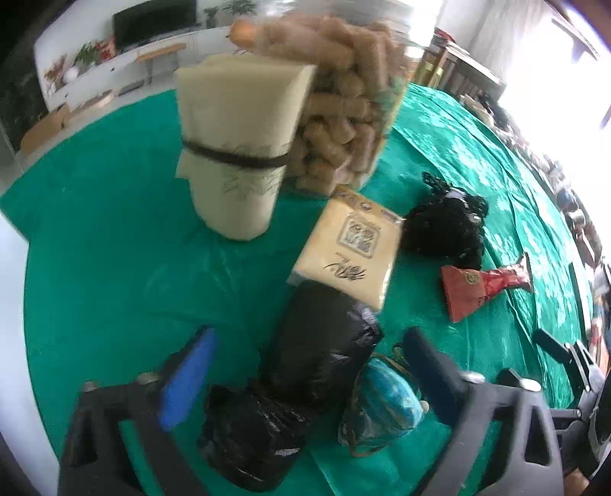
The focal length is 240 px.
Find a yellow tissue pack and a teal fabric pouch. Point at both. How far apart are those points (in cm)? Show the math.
Yellow tissue pack: at (351, 251), depth: about 12.8 cm
Teal fabric pouch: at (377, 408), depth: about 9.0 cm
Offset in the image plane: about 7.4 cm
Depth offset = 12.8 - 9.0 = 3.8 cm
Total distance = sqrt(offset in the image plane^2 + depth offset^2) = sqrt(7.4^2 + 3.8^2) = 8.3 cm
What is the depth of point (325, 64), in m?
0.089
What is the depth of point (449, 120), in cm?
33.8
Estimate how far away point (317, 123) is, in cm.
12.4
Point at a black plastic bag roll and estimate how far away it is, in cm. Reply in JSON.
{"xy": [301, 385], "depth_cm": 8.9}
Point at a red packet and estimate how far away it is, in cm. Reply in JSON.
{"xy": [481, 289], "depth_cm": 14.6}
